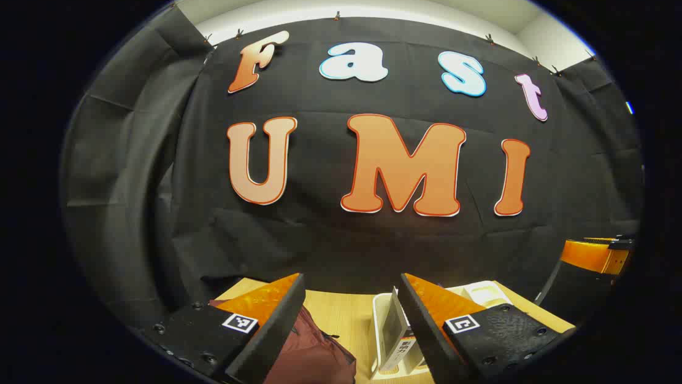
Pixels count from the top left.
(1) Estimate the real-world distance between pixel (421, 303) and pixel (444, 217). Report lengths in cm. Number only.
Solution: 54.3
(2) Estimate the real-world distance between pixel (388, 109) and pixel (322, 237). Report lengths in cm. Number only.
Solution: 50.0
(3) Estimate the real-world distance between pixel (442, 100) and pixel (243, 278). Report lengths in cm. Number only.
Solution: 109.7
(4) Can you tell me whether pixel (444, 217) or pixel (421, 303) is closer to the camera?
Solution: pixel (421, 303)
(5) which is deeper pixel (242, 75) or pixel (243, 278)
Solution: pixel (243, 278)
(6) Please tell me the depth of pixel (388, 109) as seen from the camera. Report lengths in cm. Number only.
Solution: 52.3
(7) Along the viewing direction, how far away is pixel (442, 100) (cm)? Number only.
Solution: 50.3
